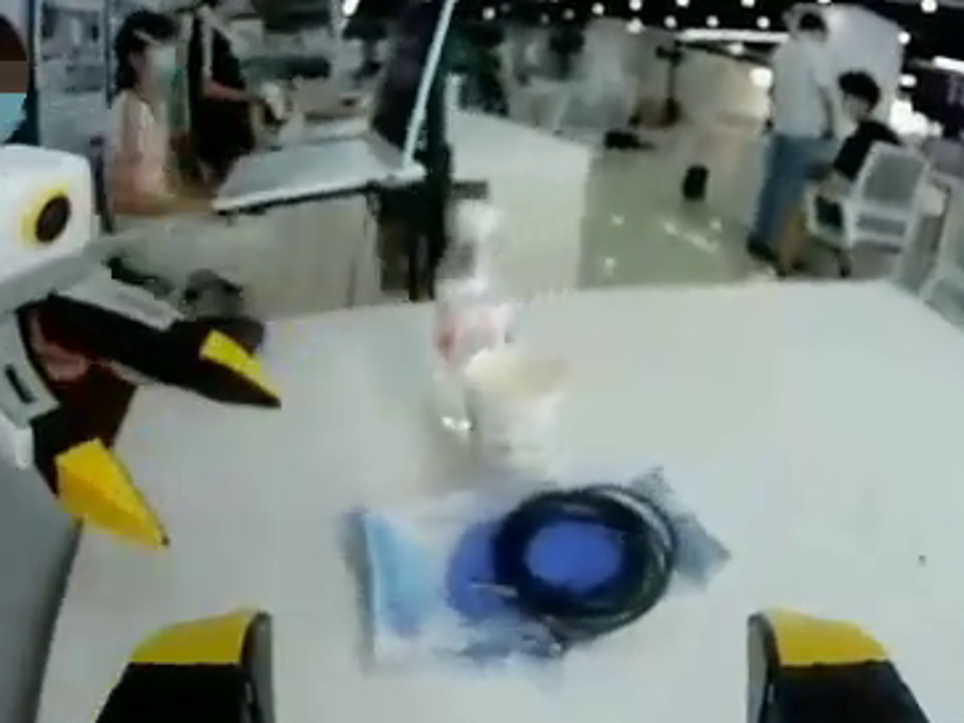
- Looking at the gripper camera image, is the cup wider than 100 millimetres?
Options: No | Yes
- No
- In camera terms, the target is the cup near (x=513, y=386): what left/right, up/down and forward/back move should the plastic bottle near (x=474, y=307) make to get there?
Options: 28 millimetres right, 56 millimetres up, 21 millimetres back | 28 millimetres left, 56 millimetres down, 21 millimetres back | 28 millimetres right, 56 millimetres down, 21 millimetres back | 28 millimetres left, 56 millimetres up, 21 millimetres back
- 28 millimetres right, 56 millimetres down, 21 millimetres back
